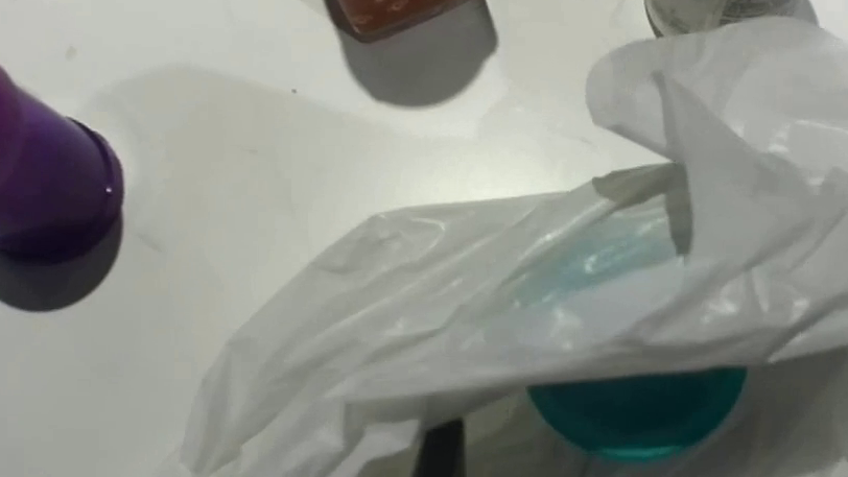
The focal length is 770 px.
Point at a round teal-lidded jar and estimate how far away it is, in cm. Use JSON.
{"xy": [634, 419], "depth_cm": 16.5}
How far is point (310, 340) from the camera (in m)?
0.19
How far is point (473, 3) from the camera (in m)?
0.24
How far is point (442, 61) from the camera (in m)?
0.24
